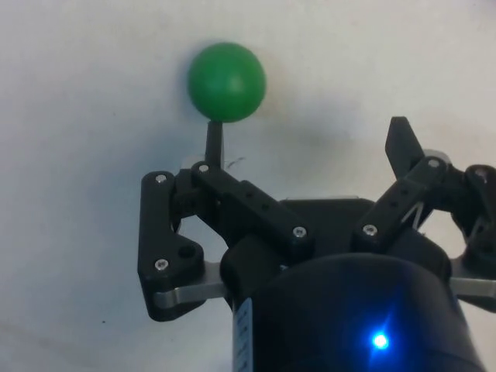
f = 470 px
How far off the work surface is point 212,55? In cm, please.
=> 3.0
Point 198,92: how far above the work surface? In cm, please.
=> 3.7
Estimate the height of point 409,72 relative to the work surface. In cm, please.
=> 0.0
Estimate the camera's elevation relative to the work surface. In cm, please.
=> 27.0
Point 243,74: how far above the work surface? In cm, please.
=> 3.7
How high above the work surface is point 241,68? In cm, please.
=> 3.5
